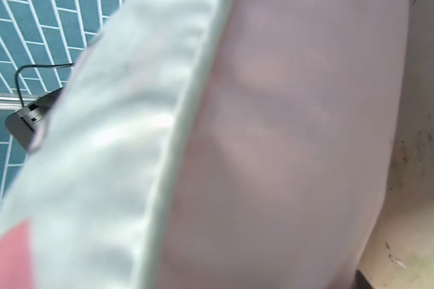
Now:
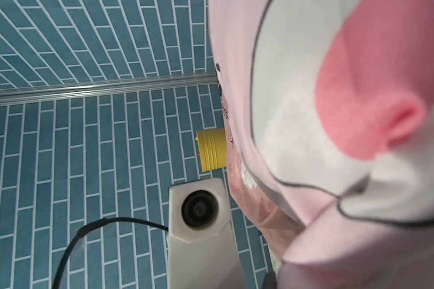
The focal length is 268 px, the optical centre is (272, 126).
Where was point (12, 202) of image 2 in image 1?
out of view
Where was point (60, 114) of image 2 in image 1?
out of view
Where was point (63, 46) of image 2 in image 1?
out of view
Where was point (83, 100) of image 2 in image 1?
out of view
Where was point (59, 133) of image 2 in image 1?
out of view
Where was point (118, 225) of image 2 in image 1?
hidden
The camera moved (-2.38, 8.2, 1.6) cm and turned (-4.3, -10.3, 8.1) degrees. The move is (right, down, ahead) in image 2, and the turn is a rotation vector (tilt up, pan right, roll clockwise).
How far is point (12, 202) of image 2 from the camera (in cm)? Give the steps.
Match in image 1: out of view, so can't triangulate
Depth ≈ 73.8 cm
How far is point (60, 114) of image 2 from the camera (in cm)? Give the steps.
Match in image 1: out of view, so can't triangulate
Depth ≈ 84.7 cm
